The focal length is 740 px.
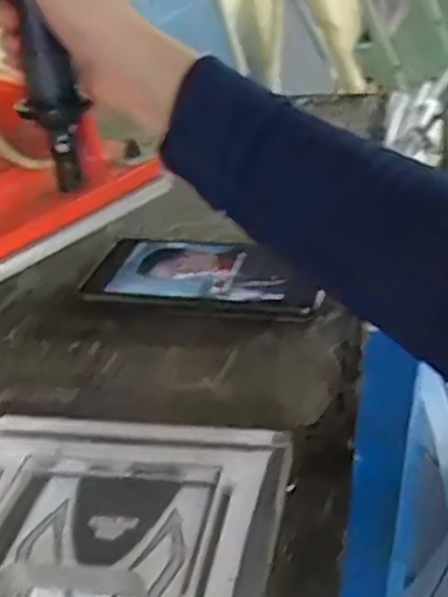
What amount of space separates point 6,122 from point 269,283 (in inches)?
8.97

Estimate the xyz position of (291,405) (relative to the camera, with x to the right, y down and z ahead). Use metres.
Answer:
(0.037, 0.059, 0.406)

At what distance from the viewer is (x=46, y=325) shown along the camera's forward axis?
499 millimetres

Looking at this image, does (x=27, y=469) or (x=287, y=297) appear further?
(x=287, y=297)

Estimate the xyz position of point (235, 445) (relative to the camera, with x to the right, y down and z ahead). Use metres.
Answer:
(0.006, 0.071, 0.364)

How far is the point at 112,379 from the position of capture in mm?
452

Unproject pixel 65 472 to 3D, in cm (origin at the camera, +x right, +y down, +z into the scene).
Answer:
(-7.5, 8.3, 36.6)

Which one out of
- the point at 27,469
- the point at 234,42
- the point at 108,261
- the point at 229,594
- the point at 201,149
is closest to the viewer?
the point at 229,594

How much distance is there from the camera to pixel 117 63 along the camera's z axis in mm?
418

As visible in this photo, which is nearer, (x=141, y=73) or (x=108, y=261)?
(x=141, y=73)

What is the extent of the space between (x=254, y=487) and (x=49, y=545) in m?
0.09

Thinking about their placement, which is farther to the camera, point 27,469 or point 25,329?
point 25,329

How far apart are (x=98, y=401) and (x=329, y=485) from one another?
0.15m

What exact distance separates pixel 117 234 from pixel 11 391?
18.7 cm

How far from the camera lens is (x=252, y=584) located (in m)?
0.31

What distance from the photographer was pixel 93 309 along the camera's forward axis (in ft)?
1.66

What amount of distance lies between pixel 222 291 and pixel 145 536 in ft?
0.63

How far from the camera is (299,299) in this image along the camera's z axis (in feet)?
1.55

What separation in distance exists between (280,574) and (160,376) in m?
0.16

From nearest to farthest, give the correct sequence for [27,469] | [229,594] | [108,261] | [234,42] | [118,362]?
[229,594] < [27,469] < [118,362] < [108,261] < [234,42]

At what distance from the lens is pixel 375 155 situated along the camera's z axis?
0.39m

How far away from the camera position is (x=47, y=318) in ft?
1.66

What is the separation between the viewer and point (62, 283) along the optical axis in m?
0.55
